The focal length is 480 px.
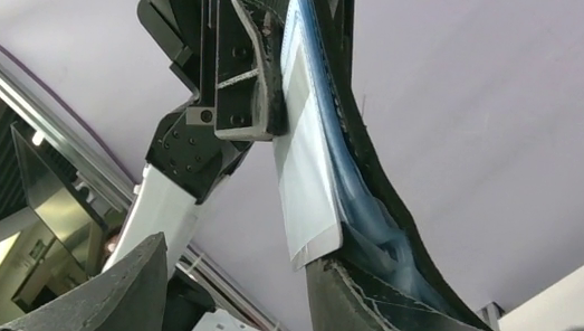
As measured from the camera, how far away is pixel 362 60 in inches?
25.85

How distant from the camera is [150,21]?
323 millimetres

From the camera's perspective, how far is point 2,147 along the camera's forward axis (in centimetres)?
356.9

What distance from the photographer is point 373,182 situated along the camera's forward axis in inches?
4.18

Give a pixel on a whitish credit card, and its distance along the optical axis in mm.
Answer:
[306,162], 128 mm

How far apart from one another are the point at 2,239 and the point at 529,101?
14.569ft

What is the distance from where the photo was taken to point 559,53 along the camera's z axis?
1.980 ft

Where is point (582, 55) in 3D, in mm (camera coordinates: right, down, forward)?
(332, -126, 599)

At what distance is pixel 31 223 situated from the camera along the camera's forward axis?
13.704 ft

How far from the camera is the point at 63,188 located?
2.156 ft

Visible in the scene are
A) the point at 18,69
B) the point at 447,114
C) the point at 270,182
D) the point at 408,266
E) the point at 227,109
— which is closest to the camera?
the point at 408,266

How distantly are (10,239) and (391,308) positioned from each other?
471.6cm

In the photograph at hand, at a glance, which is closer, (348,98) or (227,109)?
(348,98)

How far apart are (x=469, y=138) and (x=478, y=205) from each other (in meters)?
0.095

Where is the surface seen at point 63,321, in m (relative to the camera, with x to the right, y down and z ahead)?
(-0.039, 0.026, 0.076)

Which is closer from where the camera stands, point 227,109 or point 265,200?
point 227,109

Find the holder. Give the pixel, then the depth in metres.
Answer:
[377,208], 0.106 metres

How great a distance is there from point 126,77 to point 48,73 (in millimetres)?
155

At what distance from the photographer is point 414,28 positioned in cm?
62.9
